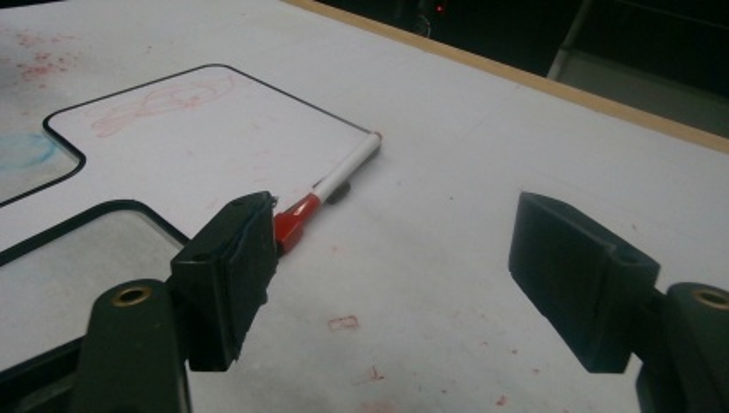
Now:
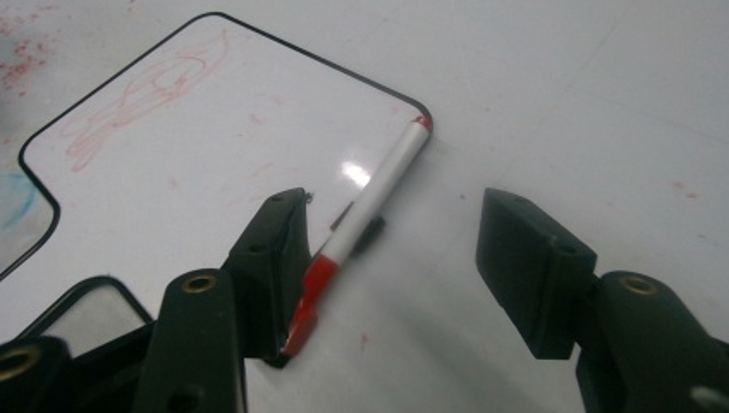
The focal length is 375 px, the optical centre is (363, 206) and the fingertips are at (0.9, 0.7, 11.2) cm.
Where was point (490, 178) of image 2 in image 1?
[416, 177]
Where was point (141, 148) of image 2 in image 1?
[162, 131]
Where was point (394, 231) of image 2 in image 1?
[354, 195]
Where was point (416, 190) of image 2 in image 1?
[370, 175]
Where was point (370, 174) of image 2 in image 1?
[340, 162]
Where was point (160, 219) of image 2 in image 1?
[179, 172]
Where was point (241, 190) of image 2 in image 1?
[246, 162]
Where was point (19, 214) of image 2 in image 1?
[38, 160]
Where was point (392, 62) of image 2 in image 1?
[354, 111]
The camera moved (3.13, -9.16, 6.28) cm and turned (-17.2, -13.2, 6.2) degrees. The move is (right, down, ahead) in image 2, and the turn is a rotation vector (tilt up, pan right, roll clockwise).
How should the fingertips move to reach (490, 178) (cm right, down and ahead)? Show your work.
In image 1: (416, 177)
Lens distortion: small
Without the rotation = (416, 177) rotated by (17.2, 13.2, -6.2) degrees = (507, 39)
Shift in y = 39 - 178 = -139 px
Pixels from centre = 39 - 206 = -167 px
Depth = (focal length * move down - pixels from centre * move ahead) / shift = (375 * (-9.16) - (-167) * 6.28) / (-139) = (-3435 - (-1048.76)) / (-139) = -2386.24 / (-139) = 17.2 cm
Right of the camera = (x - centre x) * depth / focal length = (490 - 363) * 17.2 / 375 = 5.8 cm
Down from the camera = (y - centre y) * depth / focal length = (178 - 206) * 17.2 / 375 = -1.3 cm
From the fingertips = (right, down, depth) - fingertips = (5.8, -1.3, 17.2) - (0.9, 0.7, 11.2) = (4.9, -2.0, 6.0) cm
Between the fingers? no
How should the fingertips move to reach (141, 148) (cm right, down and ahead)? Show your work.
In image 1: (162, 131)
Lens distortion: small
Without the rotation = (162, 131) rotated by (17.2, 13.2, -6.2) degrees = (236, 35)
Shift in y = 35 - 148 = -113 px
Pixels from centre = 35 - 206 = -171 px
Depth = (focal length * move down - pixels from centre * move ahead) / shift = (375 * (-9.16) - (-171) * 6.28) / (-113) = (-3435 - (-1073.88)) / (-113) = -2361.12 / (-113) = 20.9 cm
Right of the camera = (x - centre x) * depth / focal length = (141 - 363) * 20.9 / 375 = -12.4 cm
Down from the camera = (y - centre y) * depth / focal length = (148 - 206) * 20.9 / 375 = -3.2 cm
From the fingertips = (right, down, depth) - fingertips = (-12.4, -3.2, 20.9) - (0.9, 0.7, 11.2) = (-13.3, -3.9, 9.7) cm
Between the fingers? no
